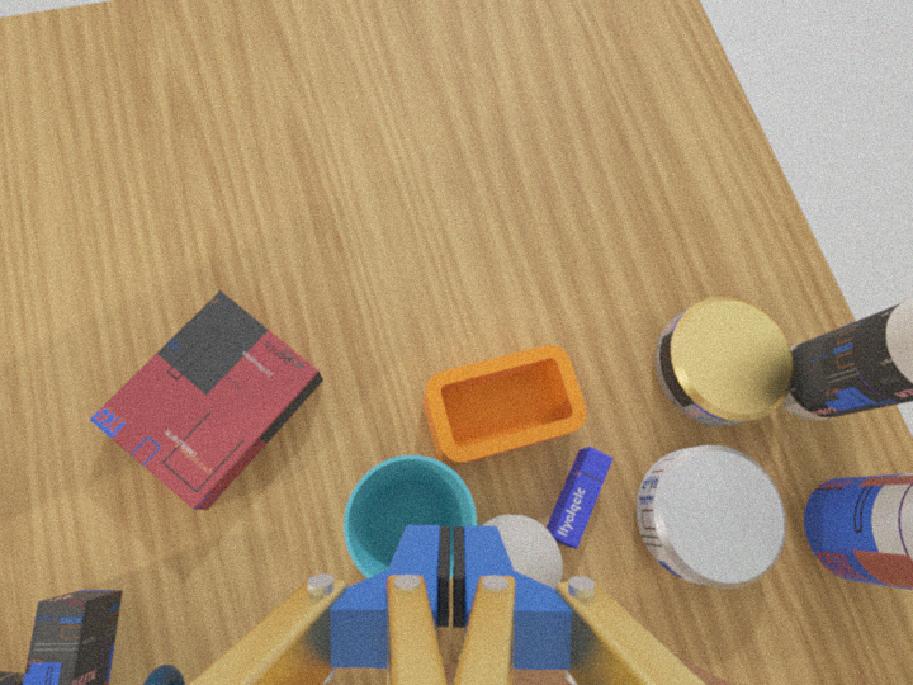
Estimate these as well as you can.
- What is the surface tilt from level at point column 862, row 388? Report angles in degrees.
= 90
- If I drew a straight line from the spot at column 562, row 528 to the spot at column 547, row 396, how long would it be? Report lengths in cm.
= 8.5
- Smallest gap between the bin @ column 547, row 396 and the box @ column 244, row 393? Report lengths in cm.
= 6.7
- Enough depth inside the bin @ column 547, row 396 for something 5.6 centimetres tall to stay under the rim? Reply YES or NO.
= NO
